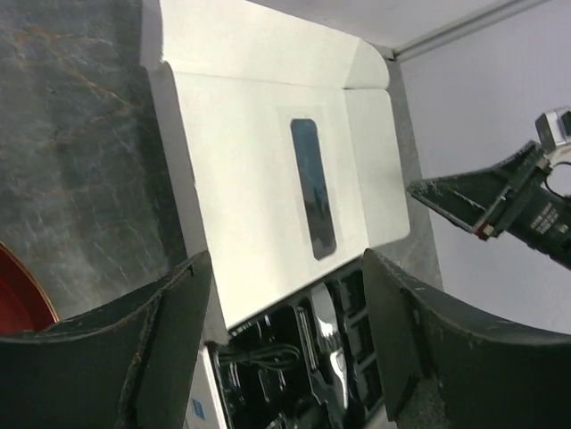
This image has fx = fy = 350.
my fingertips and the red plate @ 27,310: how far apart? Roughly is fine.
roughly 8 inches
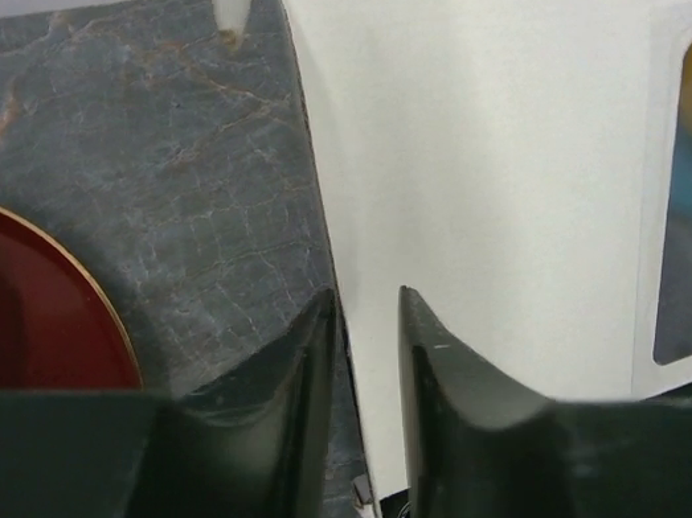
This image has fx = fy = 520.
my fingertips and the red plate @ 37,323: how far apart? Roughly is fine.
roughly 9 inches
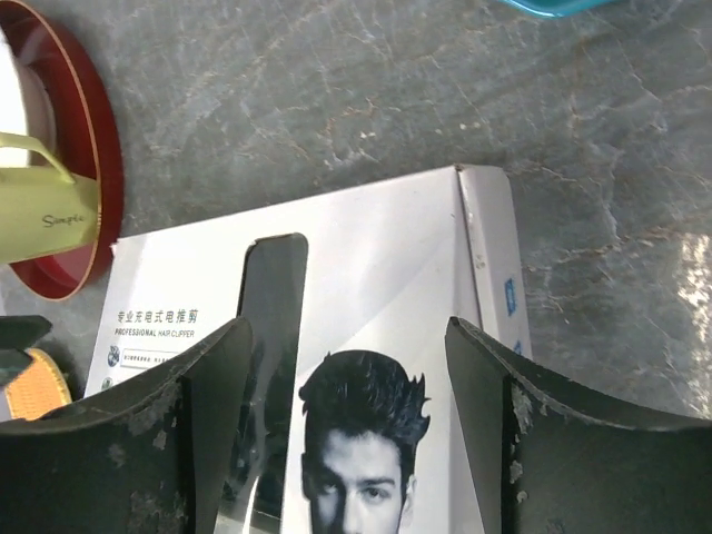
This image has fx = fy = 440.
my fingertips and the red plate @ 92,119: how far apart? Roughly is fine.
roughly 14 inches
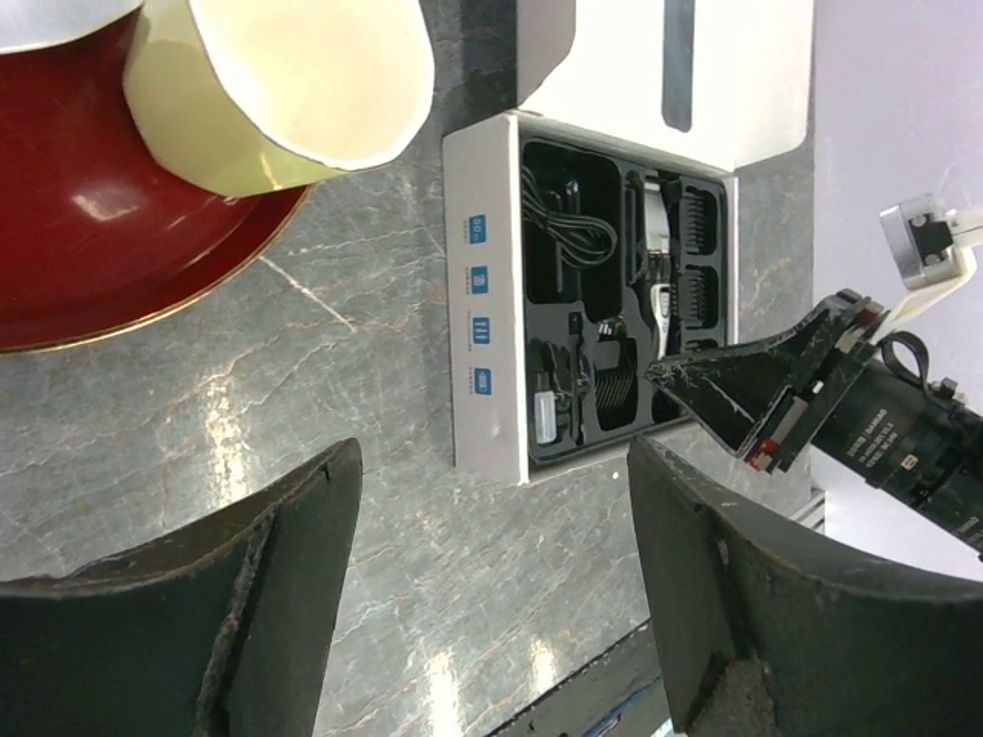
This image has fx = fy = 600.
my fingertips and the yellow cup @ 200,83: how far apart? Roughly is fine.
roughly 5 inches
